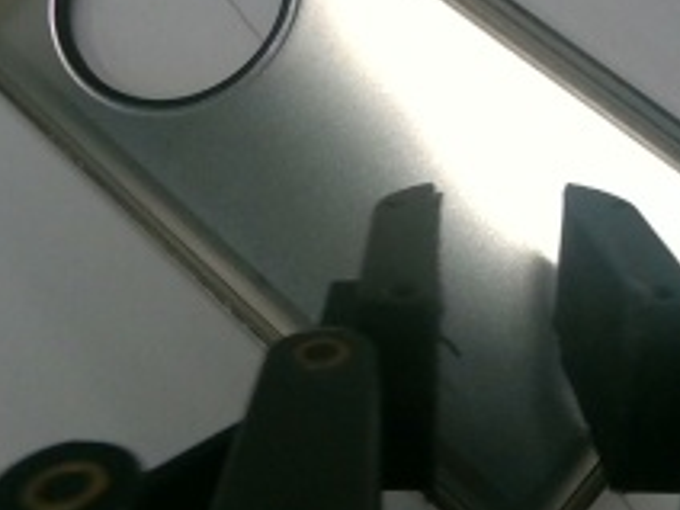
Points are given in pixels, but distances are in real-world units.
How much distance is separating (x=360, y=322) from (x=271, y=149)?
7.3 cm

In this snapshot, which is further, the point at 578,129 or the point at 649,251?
the point at 578,129

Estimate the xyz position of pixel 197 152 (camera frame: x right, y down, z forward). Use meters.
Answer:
(-0.029, -0.021, 0.147)

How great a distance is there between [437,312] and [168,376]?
0.079 metres

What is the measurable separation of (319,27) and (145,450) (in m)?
0.091

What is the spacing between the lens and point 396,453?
80 millimetres

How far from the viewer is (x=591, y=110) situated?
130mm

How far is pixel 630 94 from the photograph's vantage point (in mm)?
128

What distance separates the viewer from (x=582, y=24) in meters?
0.133

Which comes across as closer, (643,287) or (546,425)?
(643,287)

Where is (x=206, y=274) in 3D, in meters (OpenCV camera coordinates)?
(-0.026, 0.004, 0.143)

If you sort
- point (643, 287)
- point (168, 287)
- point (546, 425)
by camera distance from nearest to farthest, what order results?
point (643, 287), point (546, 425), point (168, 287)

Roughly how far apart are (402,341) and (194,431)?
0.074 metres

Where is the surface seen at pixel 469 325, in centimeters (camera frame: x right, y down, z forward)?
(2.4, 1.3, 12.9)

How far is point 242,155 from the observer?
5.71 inches

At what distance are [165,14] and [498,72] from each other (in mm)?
74

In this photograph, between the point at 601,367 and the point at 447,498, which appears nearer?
the point at 601,367

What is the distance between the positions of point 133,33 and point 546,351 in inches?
4.35

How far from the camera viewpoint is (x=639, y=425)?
74 millimetres

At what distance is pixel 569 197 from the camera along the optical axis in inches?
3.82

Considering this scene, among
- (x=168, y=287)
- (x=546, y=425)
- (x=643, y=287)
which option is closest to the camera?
(x=643, y=287)

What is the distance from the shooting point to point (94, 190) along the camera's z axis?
153mm

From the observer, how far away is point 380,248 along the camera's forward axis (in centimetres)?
9.0
